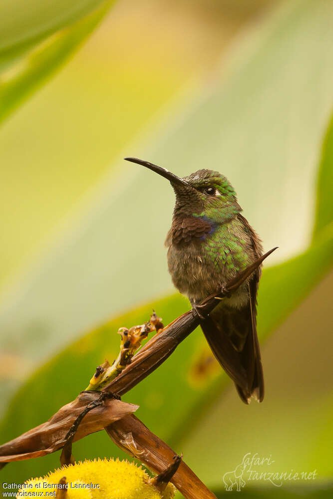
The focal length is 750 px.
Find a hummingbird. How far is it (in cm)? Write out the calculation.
Position in the image: (212, 265)
Edge pixels: (190, 175), (258, 401)
Size in the image = √((258 − 190)² + (401 − 175)²) = 236 px
Real size ≈ 9.0 cm
Depth = focal length × real size ÷ size in the image = 750 × 9.0 ÷ 236 = 28.6 cm
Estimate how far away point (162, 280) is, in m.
0.371
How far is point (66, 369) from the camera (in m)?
0.274
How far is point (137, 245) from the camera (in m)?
0.378
